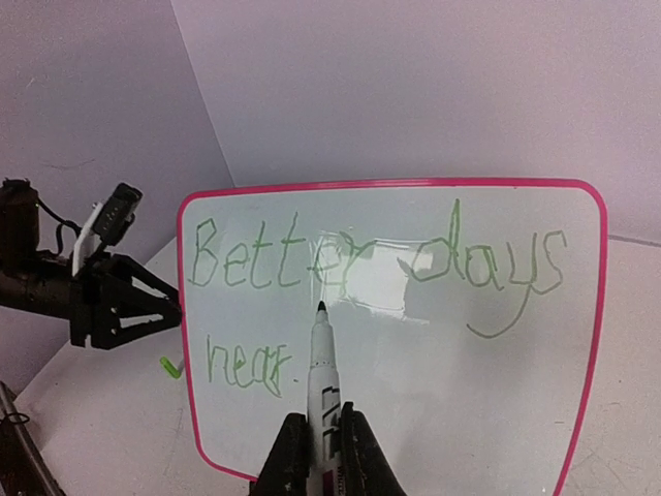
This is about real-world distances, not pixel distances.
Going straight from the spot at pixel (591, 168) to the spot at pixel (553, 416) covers 0.451m.
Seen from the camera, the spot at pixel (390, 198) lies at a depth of 0.246m.
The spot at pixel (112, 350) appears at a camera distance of 0.524m.
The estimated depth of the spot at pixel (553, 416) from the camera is 0.207m.
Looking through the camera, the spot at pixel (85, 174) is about 0.584m away.
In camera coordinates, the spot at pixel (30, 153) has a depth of 0.477m.
